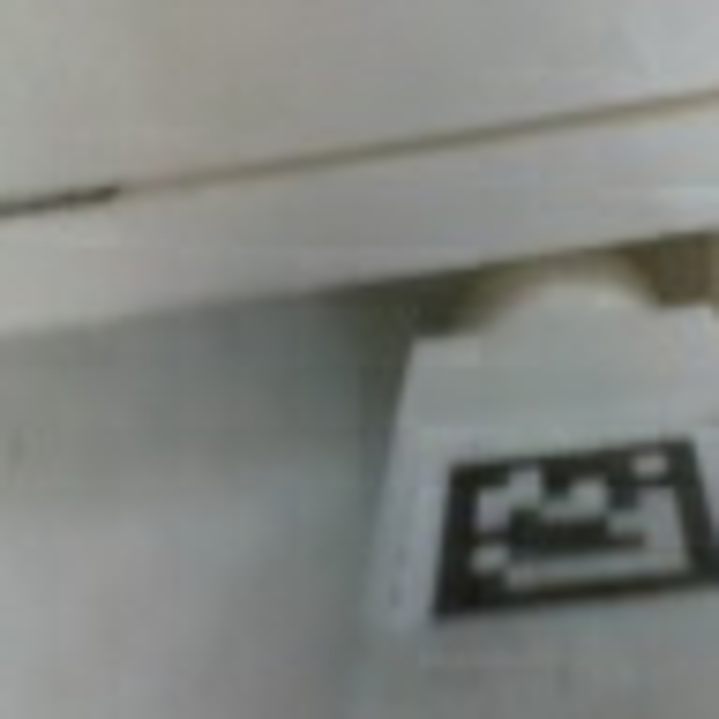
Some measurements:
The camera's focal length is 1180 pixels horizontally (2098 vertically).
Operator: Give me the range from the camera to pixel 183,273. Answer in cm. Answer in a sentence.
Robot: Pixel 183,273 lies at roughly 12.3 centimetres from the camera.
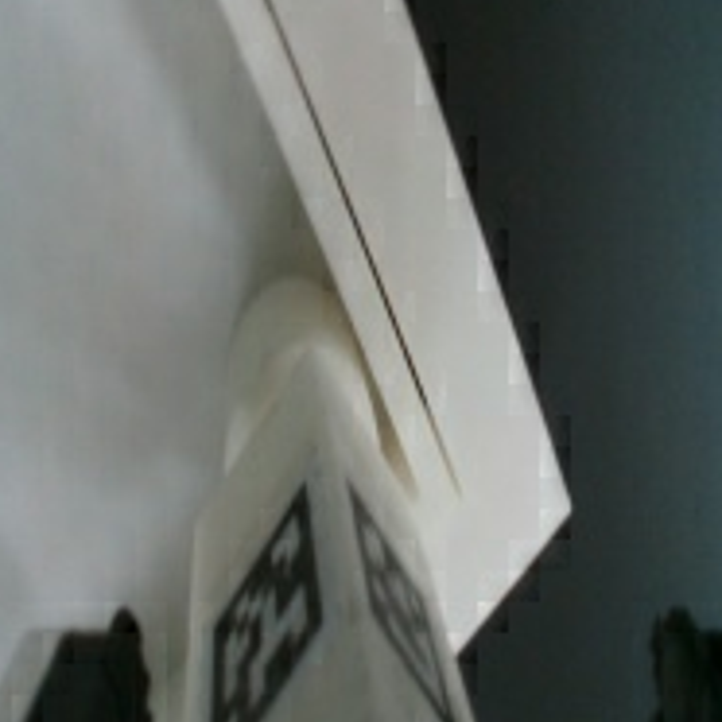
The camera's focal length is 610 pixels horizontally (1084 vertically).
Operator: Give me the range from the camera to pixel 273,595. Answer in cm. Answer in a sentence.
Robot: Pixel 273,595 lies at roughly 8.5 centimetres from the camera.
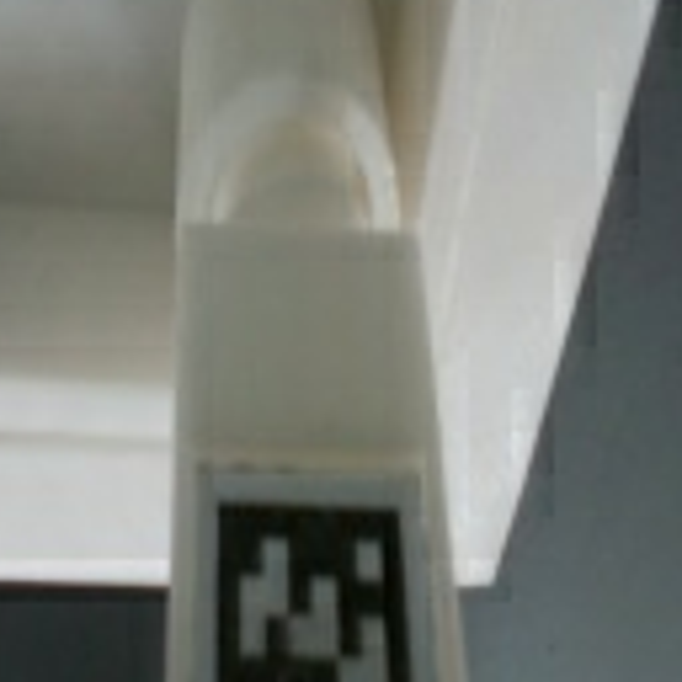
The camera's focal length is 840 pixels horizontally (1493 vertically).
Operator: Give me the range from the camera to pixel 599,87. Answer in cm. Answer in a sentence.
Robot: Pixel 599,87 lies at roughly 12.1 centimetres from the camera.
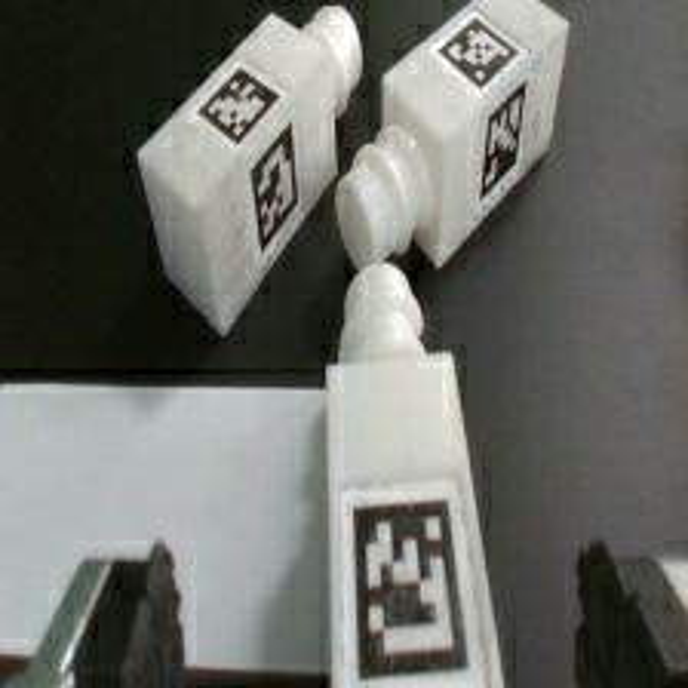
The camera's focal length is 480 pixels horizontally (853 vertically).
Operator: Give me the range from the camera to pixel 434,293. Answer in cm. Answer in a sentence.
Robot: Pixel 434,293 lies at roughly 16.8 centimetres from the camera.
